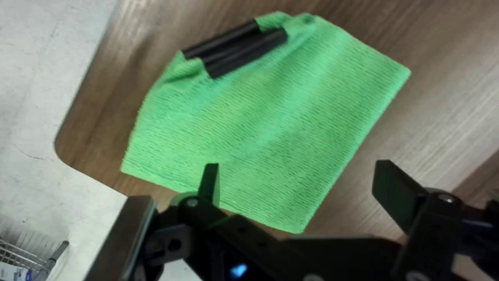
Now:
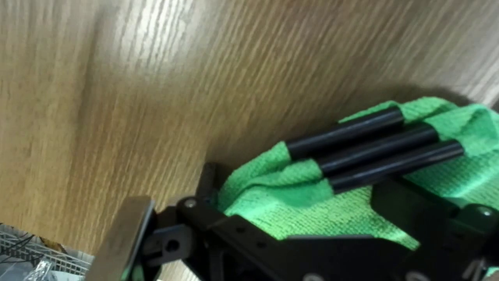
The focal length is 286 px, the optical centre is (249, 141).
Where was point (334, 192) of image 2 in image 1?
moved
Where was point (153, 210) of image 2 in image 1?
on the gripper
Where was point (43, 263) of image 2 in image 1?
out of view
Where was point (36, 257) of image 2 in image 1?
out of view
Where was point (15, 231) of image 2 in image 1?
out of view
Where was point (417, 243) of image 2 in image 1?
on the gripper
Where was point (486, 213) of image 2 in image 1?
on the gripper
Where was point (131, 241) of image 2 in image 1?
on the gripper
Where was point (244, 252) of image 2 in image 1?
on the gripper
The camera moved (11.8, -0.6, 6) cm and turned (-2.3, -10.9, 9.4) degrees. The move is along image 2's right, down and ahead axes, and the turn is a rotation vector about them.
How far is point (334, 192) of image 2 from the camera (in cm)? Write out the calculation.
Same point in image 1: it moved, so can't triangulate
Depth by eye ~ 13.0 cm
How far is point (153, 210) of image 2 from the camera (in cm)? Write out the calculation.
Same point in image 1: it moves with the camera, so can't triangulate
Depth by eye ~ 10.9 cm
